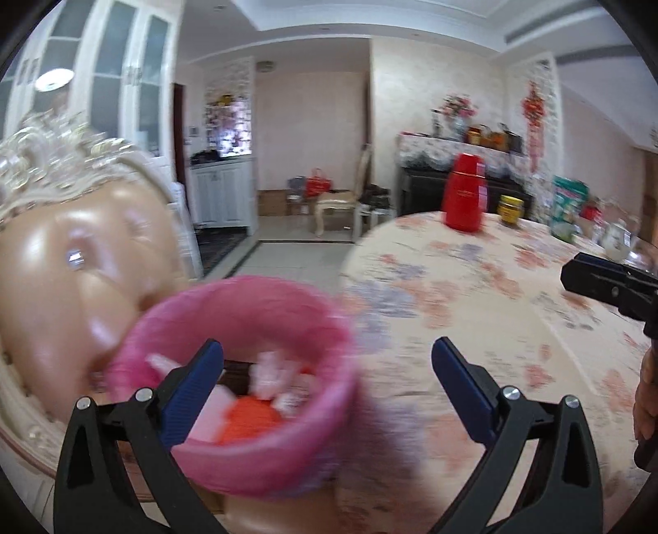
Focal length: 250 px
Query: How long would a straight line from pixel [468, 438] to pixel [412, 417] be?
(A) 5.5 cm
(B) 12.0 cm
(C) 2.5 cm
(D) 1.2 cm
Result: (A) 5.5 cm
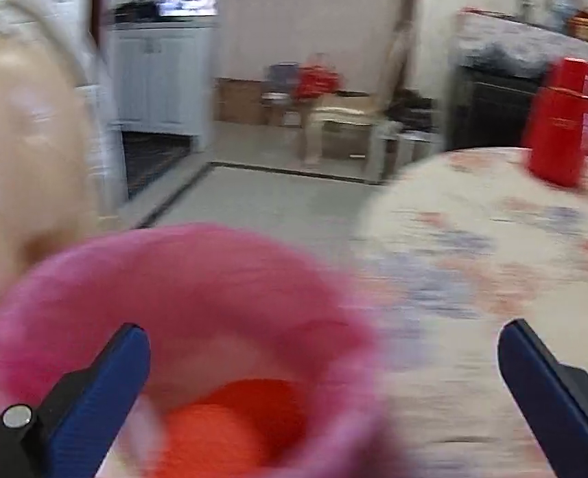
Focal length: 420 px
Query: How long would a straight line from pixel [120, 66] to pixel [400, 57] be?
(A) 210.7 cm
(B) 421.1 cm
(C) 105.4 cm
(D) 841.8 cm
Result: (A) 210.7 cm
